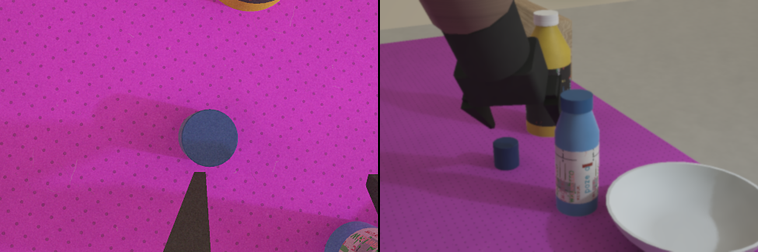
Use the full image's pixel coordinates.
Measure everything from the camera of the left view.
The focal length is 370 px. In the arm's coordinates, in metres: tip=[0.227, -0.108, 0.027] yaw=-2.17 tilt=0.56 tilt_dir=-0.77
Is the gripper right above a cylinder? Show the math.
Cylinder: pixel (208, 137)
Where the gripper would land: (251, 164)
Offset right in the picture ≈ -0.030 m
Offset up in the picture ≈ 0.017 m
Picture right, in the arm's axes = (cos(yaw), sin(yaw)) = (cos(-2.17), sin(-2.17)) = (-0.564, -0.826)
Picture up, in the arm's axes = (-sin(yaw), cos(yaw)) = (0.826, -0.564)
Move = offset right · picture right + offset up · picture up = -0.030 · (-0.564, -0.826) + 0.017 · (0.826, -0.564) = (0.031, 0.015) m
Goal = tip + move = (0.227, -0.108) + (0.031, 0.015) = (0.258, -0.093) m
Length of the move = √(0.031² + 0.015²) = 0.034 m
Lined up (within 0.02 m)? 0.034 ≥ 0.02, so no
